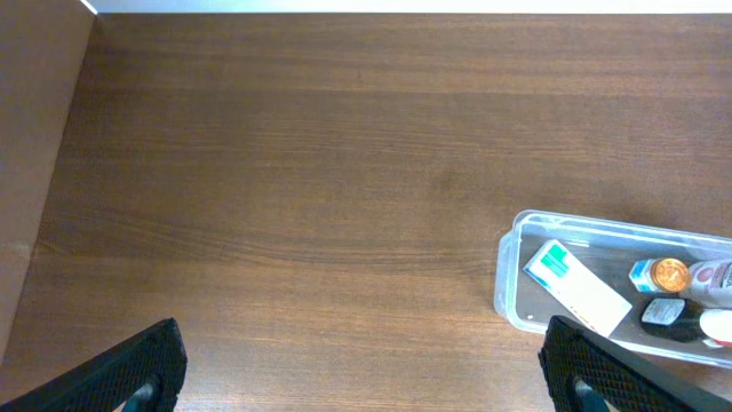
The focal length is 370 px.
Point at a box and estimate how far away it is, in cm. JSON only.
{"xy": [609, 244], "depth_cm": 47.8}
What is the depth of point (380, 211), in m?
0.533
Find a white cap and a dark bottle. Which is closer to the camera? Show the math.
White cap: at (710, 319), depth ≈ 37.3 cm
Dark bottle: at (669, 318), depth ≈ 41.9 cm
Compare the depths: 37.3 < 41.9
Closer: white cap
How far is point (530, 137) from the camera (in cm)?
54.6
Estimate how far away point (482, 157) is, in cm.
54.3
